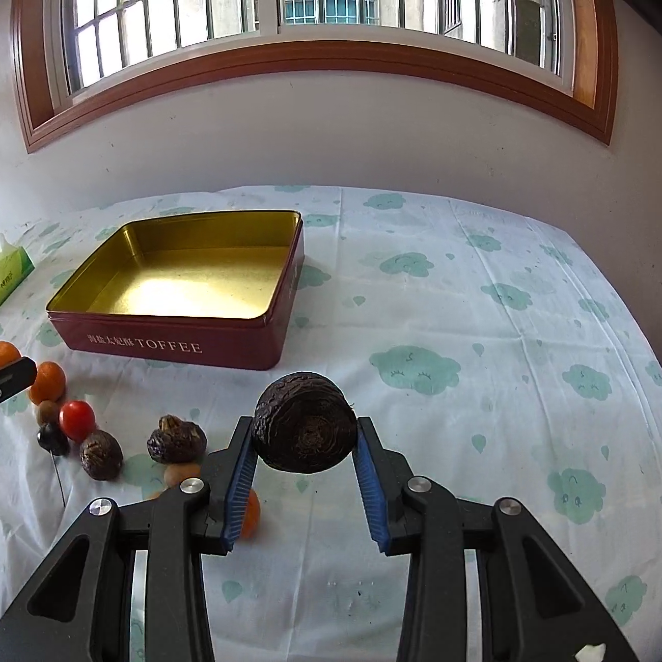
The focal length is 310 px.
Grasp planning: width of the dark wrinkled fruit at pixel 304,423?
approximately 0.037 m

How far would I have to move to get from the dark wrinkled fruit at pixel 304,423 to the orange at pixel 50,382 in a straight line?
approximately 0.235 m

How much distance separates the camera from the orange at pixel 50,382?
approximately 0.200 m

